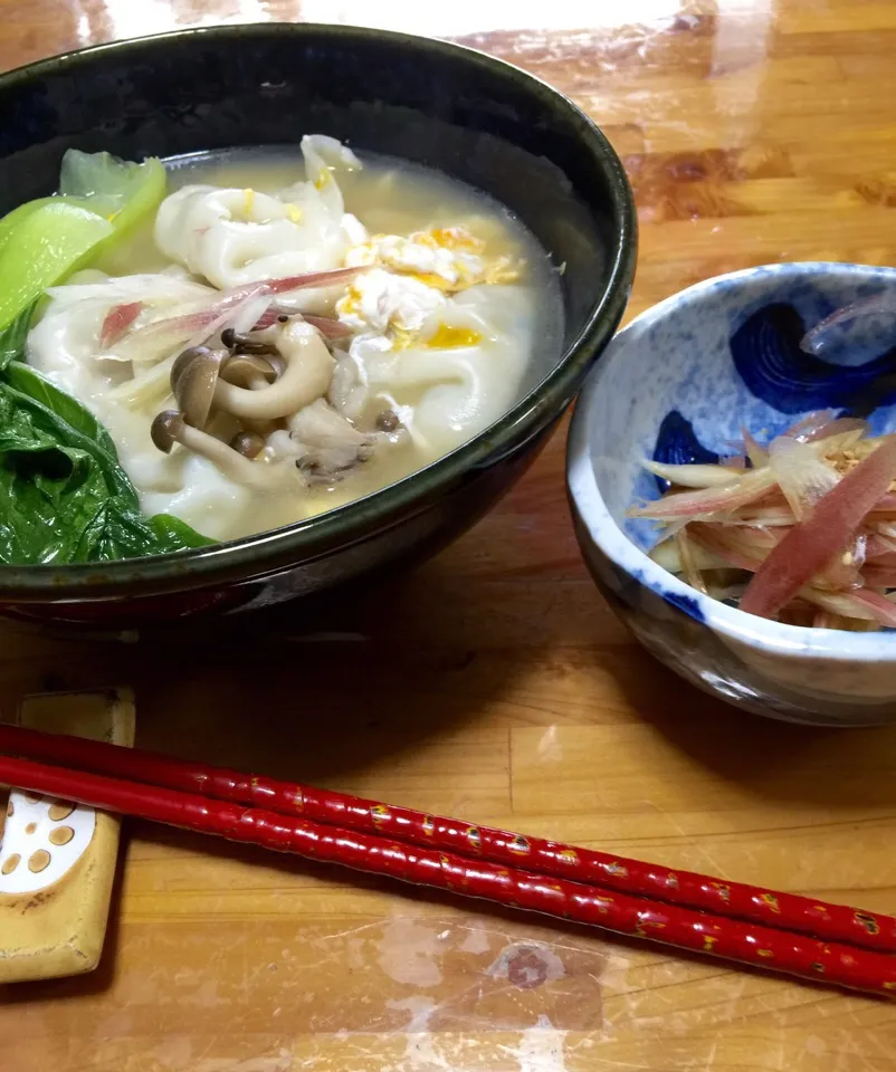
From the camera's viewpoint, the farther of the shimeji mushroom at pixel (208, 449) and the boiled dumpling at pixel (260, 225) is the boiled dumpling.
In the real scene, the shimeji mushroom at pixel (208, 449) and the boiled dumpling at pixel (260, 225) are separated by 3 inches, point to point.
